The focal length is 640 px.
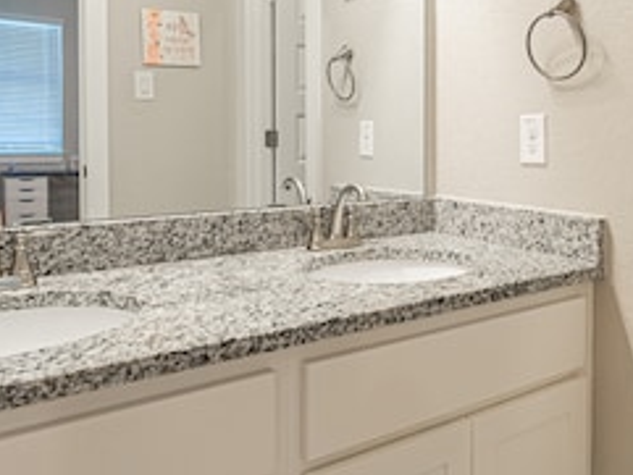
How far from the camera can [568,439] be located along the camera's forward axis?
1.42 metres

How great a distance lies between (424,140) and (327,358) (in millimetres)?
895

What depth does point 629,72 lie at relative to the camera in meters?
1.25

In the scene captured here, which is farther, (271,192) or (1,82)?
(271,192)

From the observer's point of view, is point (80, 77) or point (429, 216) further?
point (429, 216)

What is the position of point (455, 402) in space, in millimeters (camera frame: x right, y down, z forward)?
(262, 287, 1211)

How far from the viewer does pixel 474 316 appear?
1.21 metres

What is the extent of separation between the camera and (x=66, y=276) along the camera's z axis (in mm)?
1340

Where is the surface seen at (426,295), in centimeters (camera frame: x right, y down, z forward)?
(20, 9, 114)

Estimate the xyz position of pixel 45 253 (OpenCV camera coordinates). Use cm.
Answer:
(-52, 1, 132)

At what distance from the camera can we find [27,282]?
1234 mm

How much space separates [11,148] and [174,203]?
344 millimetres

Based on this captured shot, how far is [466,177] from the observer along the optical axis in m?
1.71

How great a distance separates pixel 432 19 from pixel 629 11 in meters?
0.61

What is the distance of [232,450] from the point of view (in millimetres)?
973

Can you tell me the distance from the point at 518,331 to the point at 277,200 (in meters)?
0.67

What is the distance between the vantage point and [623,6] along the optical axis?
124 cm

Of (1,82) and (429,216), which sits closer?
(1,82)

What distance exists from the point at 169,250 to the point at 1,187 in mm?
353

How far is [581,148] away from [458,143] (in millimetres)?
395

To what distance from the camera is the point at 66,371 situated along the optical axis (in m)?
0.82
